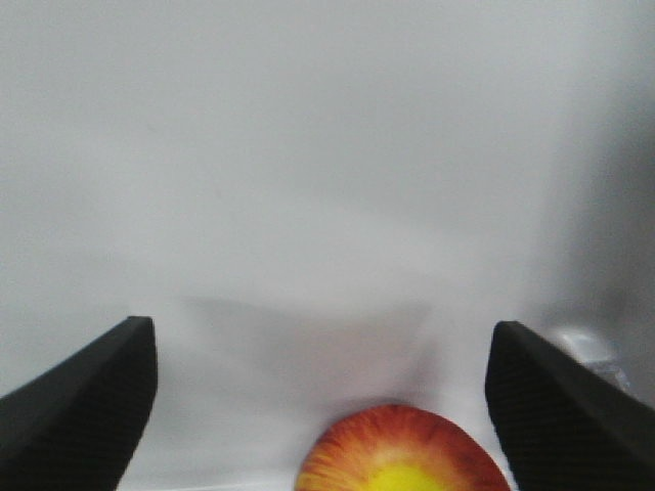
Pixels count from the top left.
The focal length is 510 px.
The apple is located eight centimetres from the end effector's fingertips.
